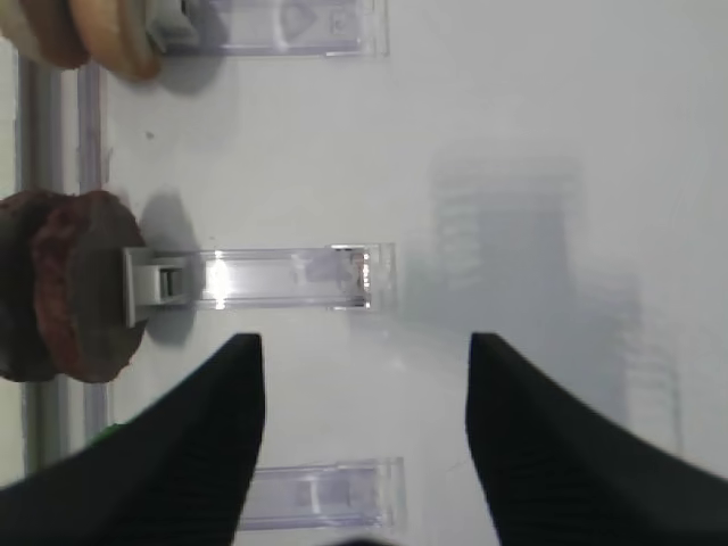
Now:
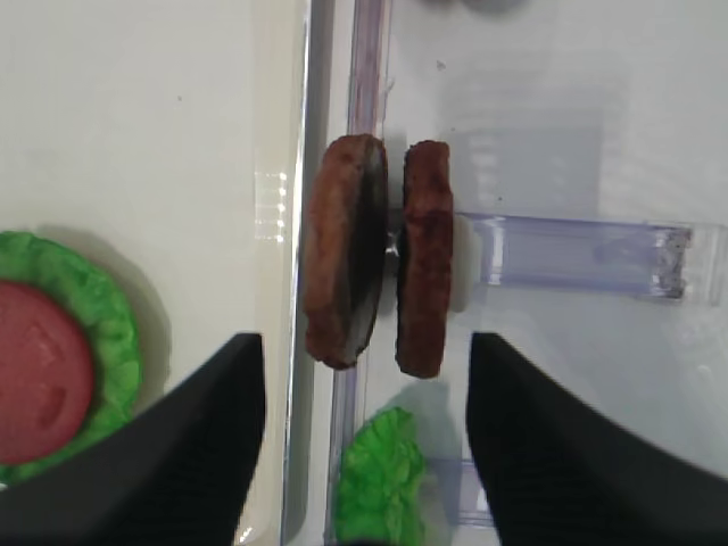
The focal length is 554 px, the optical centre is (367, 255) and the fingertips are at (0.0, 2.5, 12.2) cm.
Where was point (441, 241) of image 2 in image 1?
[53, 260]
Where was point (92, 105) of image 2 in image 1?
out of view
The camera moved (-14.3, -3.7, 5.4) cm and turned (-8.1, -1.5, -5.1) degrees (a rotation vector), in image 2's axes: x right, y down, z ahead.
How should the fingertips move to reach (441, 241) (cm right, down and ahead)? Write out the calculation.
Same point in image 1: (53, 260)
Lens distortion: small
Corrected for the turn = (53, 260) rotated by (8.1, 1.5, 5.1) degrees = (72, 154)
Disparity in x = 72 − 441 = -369 px
Pixels from centre = 72 − 367 = -295 px
Depth = (focal length × move right − pixels from centre × move ahead) / disparity = (554 × (-14.3) − (-295) × 5.4) / (-369) = (-7922.2 − (-1593)) / (-369) = -6329.2 / (-369) = 17.2 cm
Right of the camera = (x − centre x) × depth / focal length = (441 − 367) × 17.2 / 554 = 2.3 cm
Down from the camera = (y − centre y) × depth / focal length = (241 − 255) × 17.2 / 554 = -0.4 cm
Offset = (right, down, depth) − fingertips = (2.3, -0.4, 17.2) − (0.0, 2.5, 12.2) = (2.3, -2.9, 5.0) cm
Between the fingers? no
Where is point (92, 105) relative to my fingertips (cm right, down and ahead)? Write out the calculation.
Same point in image 1: out of view, so can't triangulate
Depth ≈ 26.4 cm
Right of the camera ≈ -12.9 cm
Down from the camera ≈ -7.1 cm
Offset = (right, down, depth) − fingertips = (-12.9, -7.1, 26.4) − (0.0, 2.5, 12.2) = (-12.9, -9.6, 14.2) cm
Between the fingers? no
